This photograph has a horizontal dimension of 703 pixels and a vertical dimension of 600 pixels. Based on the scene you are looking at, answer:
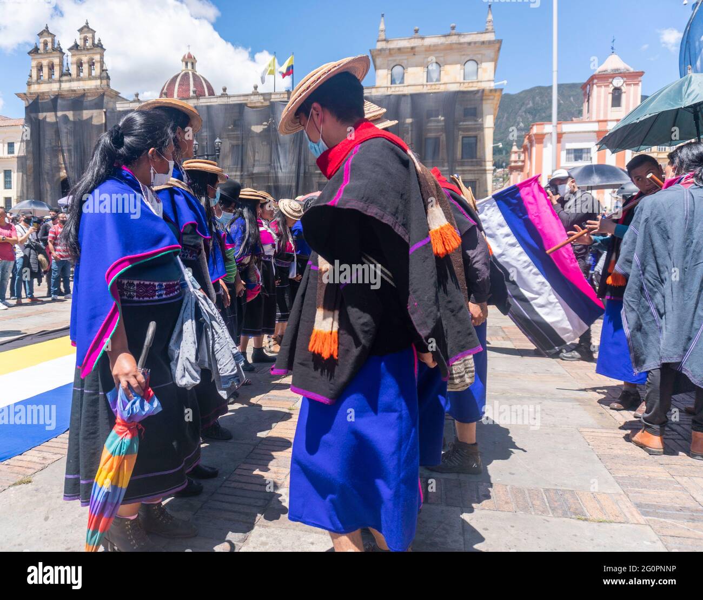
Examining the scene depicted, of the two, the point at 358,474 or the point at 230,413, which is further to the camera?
the point at 230,413

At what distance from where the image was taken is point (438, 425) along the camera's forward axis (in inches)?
88.1

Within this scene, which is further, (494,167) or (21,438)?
(494,167)

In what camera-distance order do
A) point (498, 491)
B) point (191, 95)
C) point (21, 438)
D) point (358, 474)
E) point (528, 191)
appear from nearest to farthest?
point (358, 474), point (498, 491), point (21, 438), point (528, 191), point (191, 95)

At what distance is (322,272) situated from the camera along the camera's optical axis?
5.72 ft

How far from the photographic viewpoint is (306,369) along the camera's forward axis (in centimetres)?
181

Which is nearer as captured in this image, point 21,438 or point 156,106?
point 156,106

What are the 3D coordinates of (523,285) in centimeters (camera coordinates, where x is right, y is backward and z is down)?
(201, -586, -17)

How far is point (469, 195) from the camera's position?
3076 mm

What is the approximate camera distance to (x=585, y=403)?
448 cm

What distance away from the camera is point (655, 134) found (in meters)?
4.71

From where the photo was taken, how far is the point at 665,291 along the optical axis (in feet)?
11.0

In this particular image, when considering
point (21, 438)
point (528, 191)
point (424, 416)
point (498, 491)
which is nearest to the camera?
point (424, 416)

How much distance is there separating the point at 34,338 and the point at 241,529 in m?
6.12

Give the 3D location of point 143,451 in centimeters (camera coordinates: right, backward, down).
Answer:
(-90, -216, 65)

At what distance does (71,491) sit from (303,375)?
1230mm

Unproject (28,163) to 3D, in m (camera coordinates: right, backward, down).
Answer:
(-23.15, -36.03, -9.79)

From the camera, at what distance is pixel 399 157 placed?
1738 millimetres

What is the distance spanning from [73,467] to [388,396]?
1458 mm

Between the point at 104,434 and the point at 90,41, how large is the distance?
69838 millimetres

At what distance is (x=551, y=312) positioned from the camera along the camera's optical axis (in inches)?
226

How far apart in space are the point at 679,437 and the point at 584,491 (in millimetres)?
1365

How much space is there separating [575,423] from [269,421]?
7.99 ft
